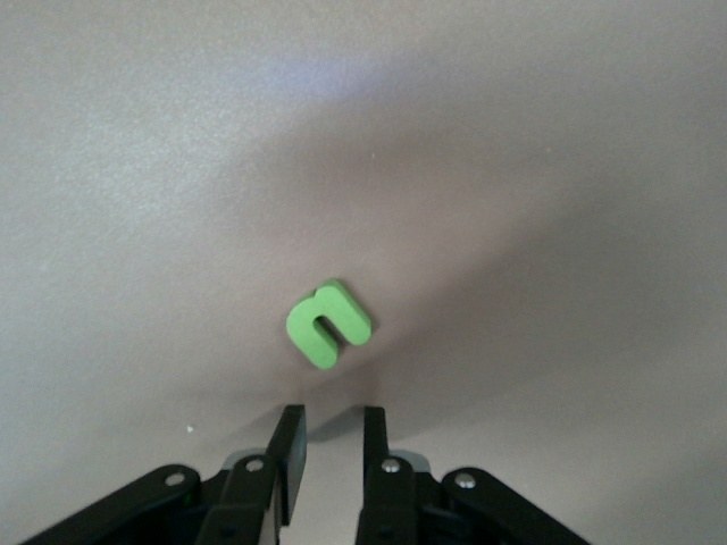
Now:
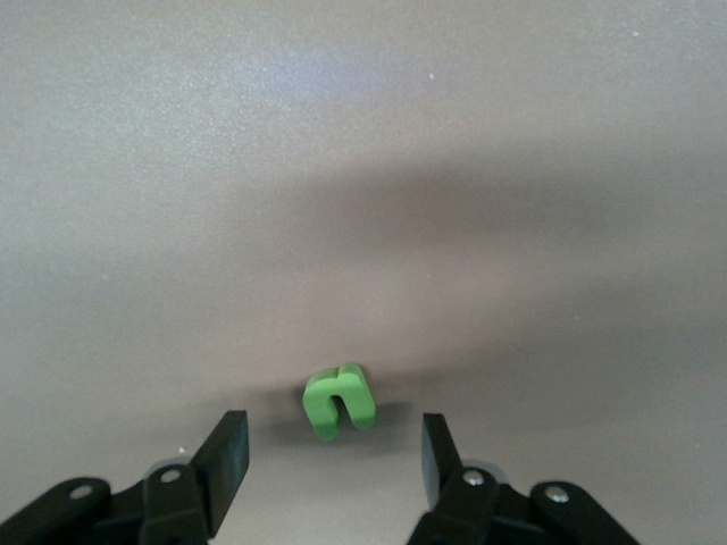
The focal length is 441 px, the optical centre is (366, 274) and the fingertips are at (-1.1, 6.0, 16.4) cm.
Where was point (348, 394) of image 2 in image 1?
[333, 312]
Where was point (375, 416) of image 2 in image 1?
[373, 329]
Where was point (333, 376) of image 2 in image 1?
[311, 295]
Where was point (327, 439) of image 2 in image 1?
[326, 367]
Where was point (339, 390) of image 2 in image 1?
[321, 309]
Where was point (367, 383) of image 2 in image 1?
[352, 296]
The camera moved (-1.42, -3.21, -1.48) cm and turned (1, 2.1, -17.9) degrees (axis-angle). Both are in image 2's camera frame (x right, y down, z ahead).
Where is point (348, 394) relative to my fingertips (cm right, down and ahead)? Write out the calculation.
Match in image 1: (333, 312)
Lens distortion: small
With the camera's turn undone = (333, 312) rotated by (-1, -2.1, 17.9) degrees = (306, 305)
Disparity in y = 305 - 394 = -89 px
Pixels from centre = 305 - 274 = 31 px
Depth = (focal length * move down - pixels from centre * move ahead) / disparity = (441 * (-3.21) - 31 * (-1.48)) / (-89) = (-1415.61 - (-45.88)) / (-89) = -1369.73 / (-89) = 15.4 cm
Right of the camera = (x - centre x) * depth / focal length = (348 - 366) * 15.4 / 441 = -0.6 cm
Down from the camera = (y - centre y) * depth / focal length = (394 - 274) * 15.4 / 441 = 4.2 cm
Offset = (right, down, depth) - fingertips = (-0.6, 4.2, 15.4) - (-1.1, 6.0, 16.4) = (0.5, -1.8, -1.0) cm
Between the fingers? no
